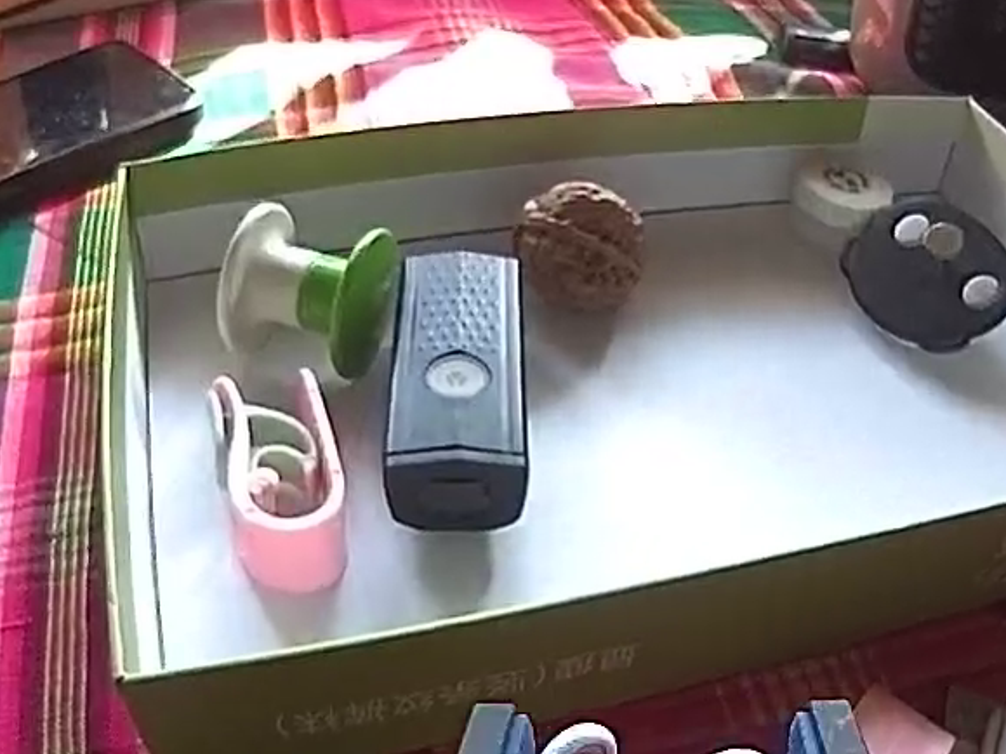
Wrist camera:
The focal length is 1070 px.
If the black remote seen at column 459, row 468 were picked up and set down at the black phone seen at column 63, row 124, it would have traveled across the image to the left.
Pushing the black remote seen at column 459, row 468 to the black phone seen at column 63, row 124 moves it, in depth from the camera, farther
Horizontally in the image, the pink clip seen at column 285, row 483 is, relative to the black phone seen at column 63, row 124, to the right.
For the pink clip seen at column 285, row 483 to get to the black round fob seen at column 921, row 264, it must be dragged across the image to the right.
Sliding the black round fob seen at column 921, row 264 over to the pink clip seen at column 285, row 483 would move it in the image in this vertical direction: down.
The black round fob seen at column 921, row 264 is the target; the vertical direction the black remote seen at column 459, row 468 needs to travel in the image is up.
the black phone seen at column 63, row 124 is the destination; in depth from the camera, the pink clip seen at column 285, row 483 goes farther
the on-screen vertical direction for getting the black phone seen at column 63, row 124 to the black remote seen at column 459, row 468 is down
